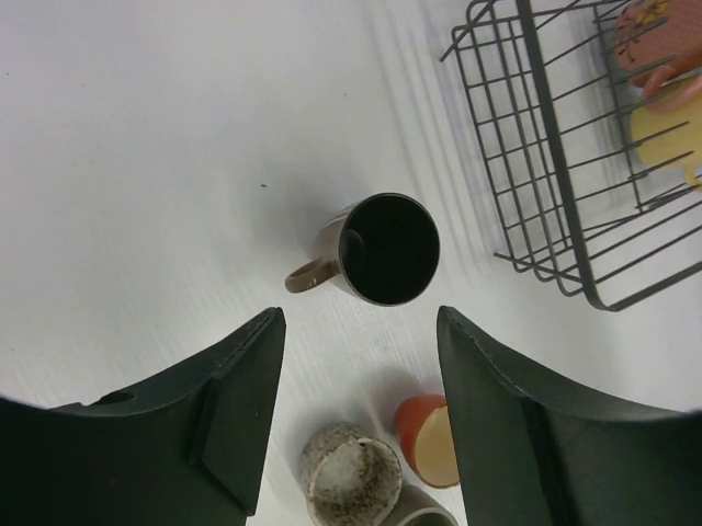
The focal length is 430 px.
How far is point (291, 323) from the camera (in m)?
0.319
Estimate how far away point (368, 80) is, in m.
0.336
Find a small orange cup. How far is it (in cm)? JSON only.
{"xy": [422, 427], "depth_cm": 30.5}
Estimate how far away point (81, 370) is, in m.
0.268
